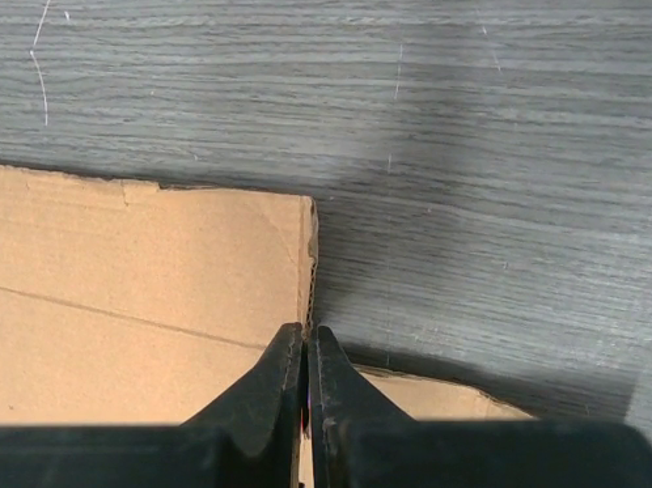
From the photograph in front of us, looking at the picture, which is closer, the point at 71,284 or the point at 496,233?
the point at 496,233

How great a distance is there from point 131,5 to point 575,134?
6.20 inches

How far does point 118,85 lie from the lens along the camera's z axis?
19.8cm

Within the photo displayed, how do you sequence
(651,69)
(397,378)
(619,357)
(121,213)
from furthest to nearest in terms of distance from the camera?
(121,213) > (397,378) > (619,357) > (651,69)

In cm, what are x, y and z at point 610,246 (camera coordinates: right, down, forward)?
(8.7, 0.1, 15.8)

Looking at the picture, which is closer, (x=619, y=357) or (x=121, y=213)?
(x=619, y=357)

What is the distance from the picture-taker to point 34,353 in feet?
0.809

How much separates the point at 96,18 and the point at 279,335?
14.6 cm

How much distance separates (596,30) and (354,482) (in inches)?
6.08

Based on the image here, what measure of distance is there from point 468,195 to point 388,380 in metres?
0.072

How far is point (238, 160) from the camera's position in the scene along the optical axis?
0.623 feet

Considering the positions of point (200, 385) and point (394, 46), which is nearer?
point (394, 46)

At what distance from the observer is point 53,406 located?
25.3 cm

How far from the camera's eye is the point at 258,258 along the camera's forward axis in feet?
0.639

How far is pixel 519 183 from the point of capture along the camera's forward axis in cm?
16.2

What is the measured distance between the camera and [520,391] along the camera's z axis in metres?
0.178

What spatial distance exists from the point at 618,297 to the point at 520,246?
0.033 metres

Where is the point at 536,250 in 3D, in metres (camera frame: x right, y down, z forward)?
(0.067, 0.002, 0.165)

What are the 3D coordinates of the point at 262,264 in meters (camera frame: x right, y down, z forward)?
(-0.024, 0.008, 0.195)

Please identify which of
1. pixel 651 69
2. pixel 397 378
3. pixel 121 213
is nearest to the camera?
pixel 651 69

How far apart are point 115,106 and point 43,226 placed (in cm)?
6.8

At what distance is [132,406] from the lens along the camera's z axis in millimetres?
235

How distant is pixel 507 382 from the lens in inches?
7.03
